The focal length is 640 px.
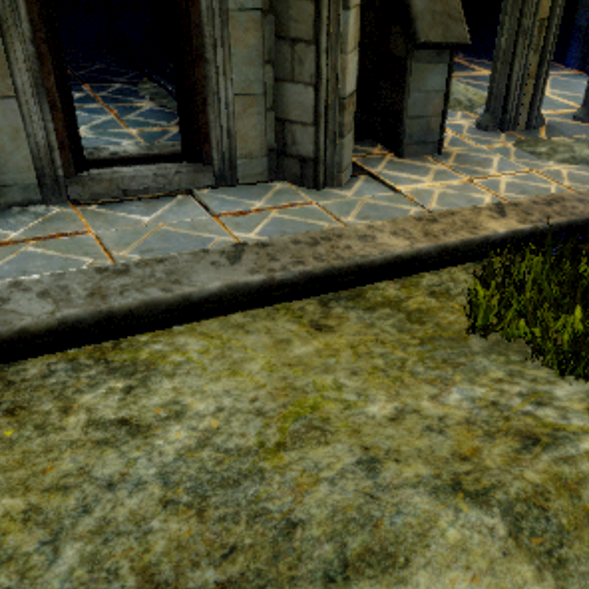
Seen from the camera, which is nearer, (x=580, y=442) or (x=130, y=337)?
(x=580, y=442)

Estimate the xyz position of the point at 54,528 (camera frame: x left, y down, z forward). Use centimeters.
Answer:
(116, 118, 331)

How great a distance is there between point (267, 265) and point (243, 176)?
2157 mm

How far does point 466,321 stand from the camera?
16.7ft

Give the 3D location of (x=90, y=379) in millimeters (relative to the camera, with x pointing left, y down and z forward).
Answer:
(1297, 598, 4526)

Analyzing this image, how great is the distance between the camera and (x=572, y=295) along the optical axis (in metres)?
4.99

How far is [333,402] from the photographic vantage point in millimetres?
3977

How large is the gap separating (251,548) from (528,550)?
1.33m

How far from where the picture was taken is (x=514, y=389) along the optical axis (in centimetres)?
391

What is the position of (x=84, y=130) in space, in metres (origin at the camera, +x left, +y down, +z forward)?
(2.39, -1.86, 8.84)

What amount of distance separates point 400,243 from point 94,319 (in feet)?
8.90

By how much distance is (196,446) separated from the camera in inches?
147

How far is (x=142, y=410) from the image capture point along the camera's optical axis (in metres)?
4.10

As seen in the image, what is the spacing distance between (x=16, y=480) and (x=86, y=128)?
612cm

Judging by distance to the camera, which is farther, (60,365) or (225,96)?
(225,96)

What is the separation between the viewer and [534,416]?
3.57 metres

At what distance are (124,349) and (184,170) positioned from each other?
9.19 ft

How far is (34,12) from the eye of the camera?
6.16 m

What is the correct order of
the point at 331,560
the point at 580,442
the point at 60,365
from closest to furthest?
1. the point at 331,560
2. the point at 580,442
3. the point at 60,365

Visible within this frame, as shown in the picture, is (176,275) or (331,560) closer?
(331,560)

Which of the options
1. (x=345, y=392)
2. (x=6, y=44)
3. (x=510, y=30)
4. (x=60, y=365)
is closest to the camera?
(x=345, y=392)

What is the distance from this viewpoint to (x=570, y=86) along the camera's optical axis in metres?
13.3

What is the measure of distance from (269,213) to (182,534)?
4.19 metres
